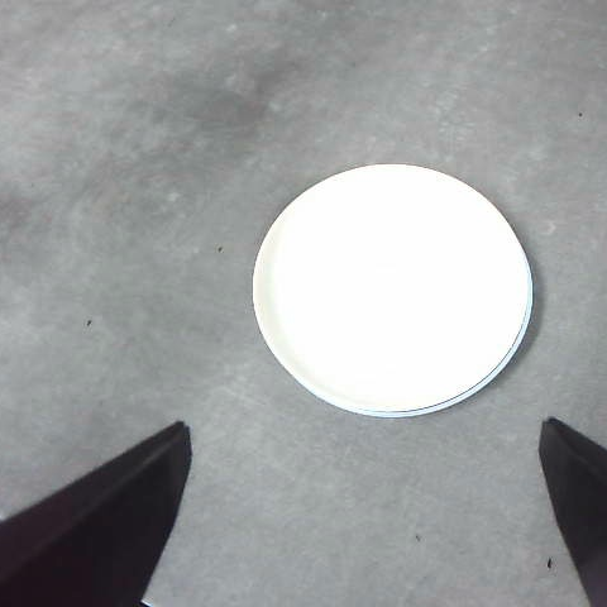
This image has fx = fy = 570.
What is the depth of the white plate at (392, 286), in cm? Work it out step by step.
Actual size: about 20.5 cm
Edges: (300, 383), (485, 198)
Size in the image = sqrt((485 - 300)^2 + (383 - 198)^2) = 262 px
Distance = focal length * actual size / size in the image = 570 * 20.5 / 262 = 44.6 cm
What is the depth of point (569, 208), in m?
0.467
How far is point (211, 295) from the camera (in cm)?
47.1
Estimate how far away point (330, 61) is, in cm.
58.0
